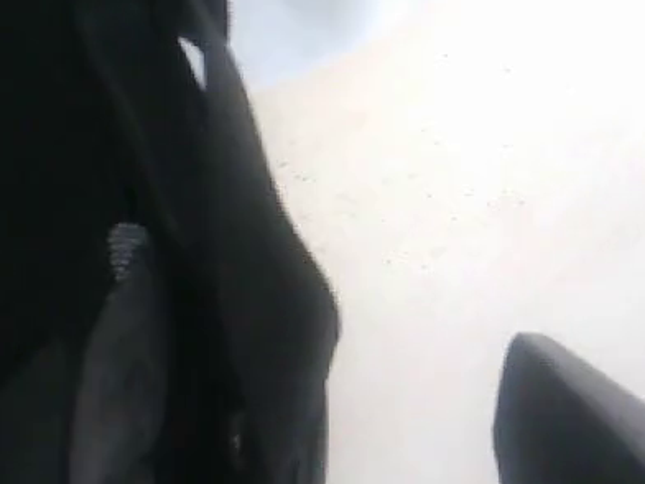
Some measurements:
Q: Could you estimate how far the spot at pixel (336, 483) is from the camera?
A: About 0.309 m
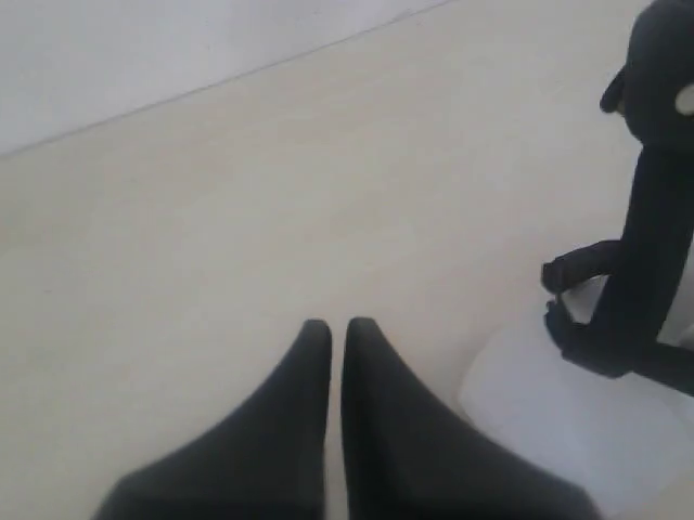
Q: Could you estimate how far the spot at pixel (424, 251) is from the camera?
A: About 0.477 m
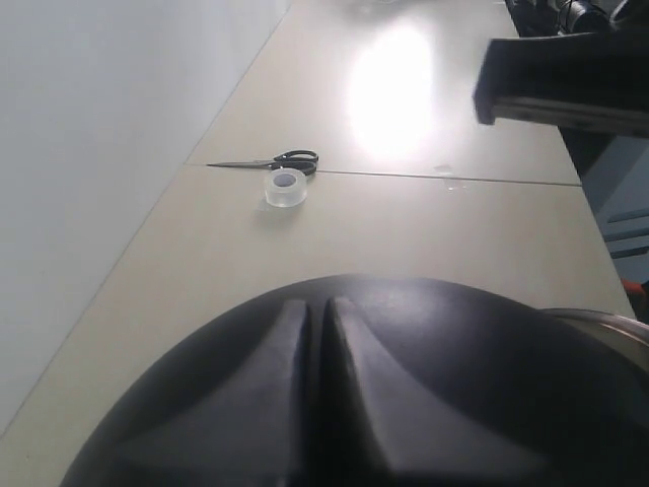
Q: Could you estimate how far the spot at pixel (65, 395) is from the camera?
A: About 0.587 m
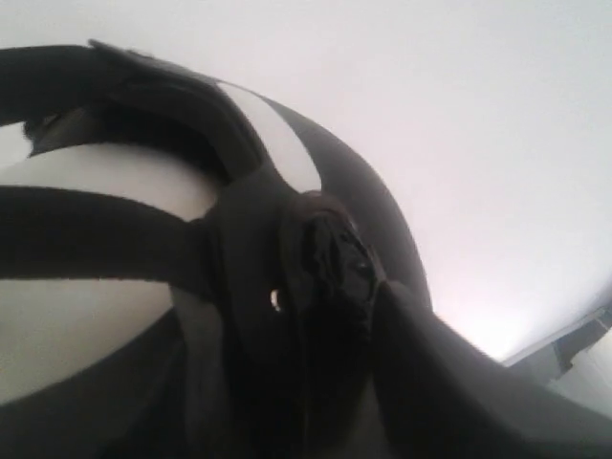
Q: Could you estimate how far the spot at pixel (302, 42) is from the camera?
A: About 0.618 m
